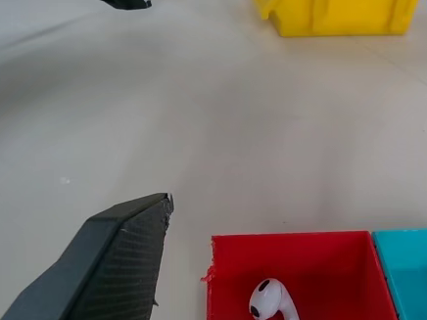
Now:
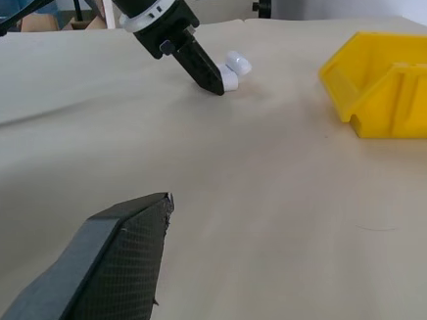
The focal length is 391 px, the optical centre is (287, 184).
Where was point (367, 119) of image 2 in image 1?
[287, 16]
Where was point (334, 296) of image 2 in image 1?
[248, 173]
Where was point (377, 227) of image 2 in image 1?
[292, 115]
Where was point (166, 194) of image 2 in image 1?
on the gripper
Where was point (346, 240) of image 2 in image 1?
[262, 127]
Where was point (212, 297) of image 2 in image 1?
[133, 182]
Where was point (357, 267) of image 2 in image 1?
[271, 149]
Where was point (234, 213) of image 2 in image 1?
[154, 110]
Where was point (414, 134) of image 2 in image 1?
[334, 31]
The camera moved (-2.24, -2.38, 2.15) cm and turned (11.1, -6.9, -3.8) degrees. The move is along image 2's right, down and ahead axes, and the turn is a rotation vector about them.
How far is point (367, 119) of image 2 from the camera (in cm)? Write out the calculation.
In image 1: (287, 16)
Lens distortion: small
Corrected for the turn = (287, 16) rotated by (-11.1, 6.9, 3.8) degrees = (341, 101)
Parallax in x = 341 − 367 = -26 px
Pixels from centre = 341 − 287 = 54 px
Depth = (focal length × move right − pixels from centre × move ahead) / parallax = (391 × (-2.24) − 54 × 2.15) / (-26) = (-875.84 − 116.1) / (-26) = -991.94 / (-26) = 38.2 cm
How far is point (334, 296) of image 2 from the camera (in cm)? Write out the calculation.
In image 1: (248, 173)
Lens distortion: small
Corrected for the turn = (248, 173) rotated by (-11.1, 6.9, 3.8) degrees = (293, 248)
Parallax in y = 248 − 296 = -48 px
Pixels from centre = 248 − 184 = 64 px
Depth = (focal length × move down − pixels from centre × move ahead) / parallax = (391 × (-2.38) − 64 × 2.15) / (-48) = (-930.58 − 137.6) / (-48) = -1068.18 / (-48) = 22.3 cm
